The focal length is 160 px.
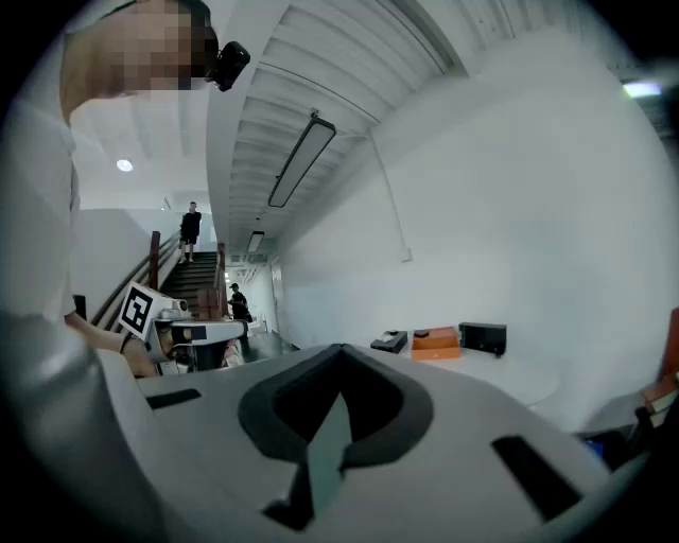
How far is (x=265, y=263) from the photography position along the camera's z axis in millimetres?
4698

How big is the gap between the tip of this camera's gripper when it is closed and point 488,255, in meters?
1.00

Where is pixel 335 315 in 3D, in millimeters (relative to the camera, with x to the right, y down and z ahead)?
(-56, 549, 1876)

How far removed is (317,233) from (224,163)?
137.2cm

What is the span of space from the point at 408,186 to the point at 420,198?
14.6cm

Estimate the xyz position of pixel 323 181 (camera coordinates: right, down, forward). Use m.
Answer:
(-0.233, -1.178, 1.988)

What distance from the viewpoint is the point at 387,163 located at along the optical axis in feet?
3.82

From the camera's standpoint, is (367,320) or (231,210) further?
(231,210)

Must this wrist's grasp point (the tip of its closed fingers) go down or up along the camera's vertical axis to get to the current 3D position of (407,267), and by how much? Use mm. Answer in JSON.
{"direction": "up", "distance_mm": 67}

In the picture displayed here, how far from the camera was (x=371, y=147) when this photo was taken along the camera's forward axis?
127.7 cm

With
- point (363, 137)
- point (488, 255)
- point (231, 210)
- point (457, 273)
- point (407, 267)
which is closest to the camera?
point (488, 255)

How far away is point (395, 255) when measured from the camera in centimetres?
119.1

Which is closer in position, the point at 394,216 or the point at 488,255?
the point at 488,255

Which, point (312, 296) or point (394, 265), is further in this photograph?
point (312, 296)

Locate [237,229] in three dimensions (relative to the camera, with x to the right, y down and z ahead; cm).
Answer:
(-217.0, -84.4, 298.5)

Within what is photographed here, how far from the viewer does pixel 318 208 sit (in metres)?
2.11

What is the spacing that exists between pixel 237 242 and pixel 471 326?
4568 millimetres

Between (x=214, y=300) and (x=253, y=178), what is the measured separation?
1519mm

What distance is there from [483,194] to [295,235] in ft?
8.78

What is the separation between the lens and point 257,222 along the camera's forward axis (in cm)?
285.6

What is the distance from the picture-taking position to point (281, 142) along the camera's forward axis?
1.29m

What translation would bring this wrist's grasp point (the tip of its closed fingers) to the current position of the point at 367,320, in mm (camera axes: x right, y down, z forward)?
(262, 427, 1348)

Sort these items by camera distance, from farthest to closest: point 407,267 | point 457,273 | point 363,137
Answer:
point 363,137, point 407,267, point 457,273

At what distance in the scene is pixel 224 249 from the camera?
3.08m

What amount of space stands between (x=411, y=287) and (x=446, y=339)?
0.44 metres

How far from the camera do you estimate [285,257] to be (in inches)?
130.09

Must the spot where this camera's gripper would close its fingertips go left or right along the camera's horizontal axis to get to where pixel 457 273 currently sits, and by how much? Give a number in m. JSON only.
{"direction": "right", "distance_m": 0.701}
